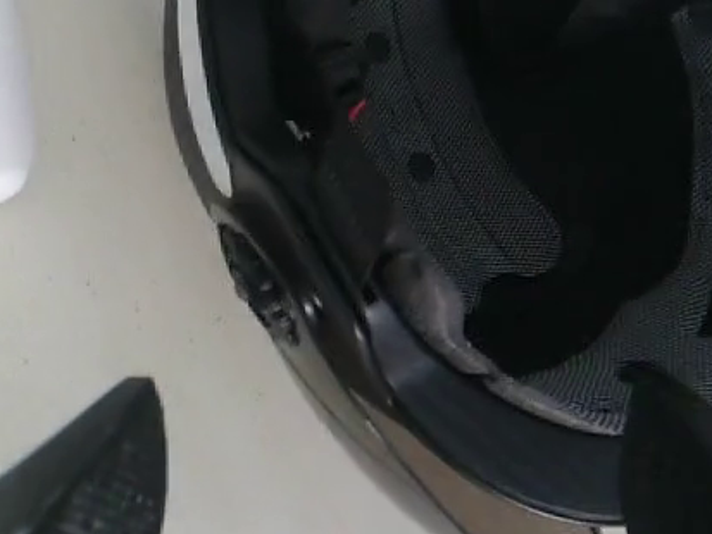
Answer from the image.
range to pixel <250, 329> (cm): 32.4
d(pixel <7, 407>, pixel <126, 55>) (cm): 13.6
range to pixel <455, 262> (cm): 32.2
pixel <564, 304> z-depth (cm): 31.4
